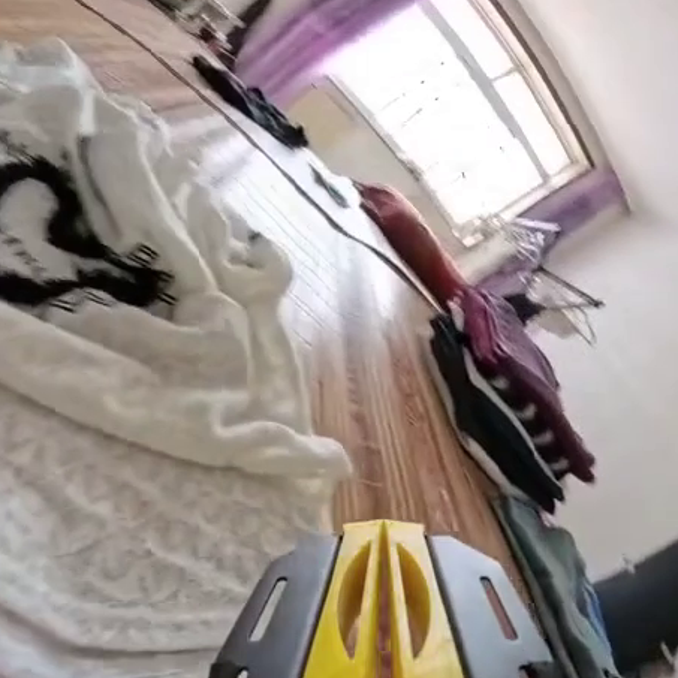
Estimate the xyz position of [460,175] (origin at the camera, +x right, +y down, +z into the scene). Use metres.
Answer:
(1.417, -2.098, 5.123)

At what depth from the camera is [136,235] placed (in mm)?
334

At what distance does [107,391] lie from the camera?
0.756 ft

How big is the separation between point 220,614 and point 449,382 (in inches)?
28.95

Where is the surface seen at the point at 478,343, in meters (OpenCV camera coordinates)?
(0.276, 0.000, 0.830)

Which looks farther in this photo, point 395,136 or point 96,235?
point 395,136

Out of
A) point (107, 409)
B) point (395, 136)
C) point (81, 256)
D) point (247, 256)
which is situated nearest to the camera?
point (107, 409)

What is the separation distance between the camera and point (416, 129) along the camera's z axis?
480.0cm

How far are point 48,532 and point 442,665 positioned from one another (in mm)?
193

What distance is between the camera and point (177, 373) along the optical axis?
29.1 cm

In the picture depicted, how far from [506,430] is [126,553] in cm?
77.2

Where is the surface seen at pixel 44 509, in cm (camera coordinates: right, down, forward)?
(-14.6, 6.9, 16.8)

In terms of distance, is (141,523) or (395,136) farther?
(395,136)

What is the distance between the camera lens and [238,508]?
0.260 metres

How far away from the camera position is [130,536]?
0.634 feet

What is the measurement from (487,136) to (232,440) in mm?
5589

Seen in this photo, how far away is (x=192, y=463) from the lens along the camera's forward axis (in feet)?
0.843

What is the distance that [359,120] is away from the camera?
465.1 cm

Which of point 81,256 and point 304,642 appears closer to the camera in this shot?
point 304,642

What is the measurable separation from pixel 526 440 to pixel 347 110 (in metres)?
4.680

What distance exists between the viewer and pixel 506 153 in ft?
16.431

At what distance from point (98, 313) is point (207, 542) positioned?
6.55 inches

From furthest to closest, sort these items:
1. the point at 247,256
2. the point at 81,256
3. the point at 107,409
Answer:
the point at 247,256 → the point at 81,256 → the point at 107,409
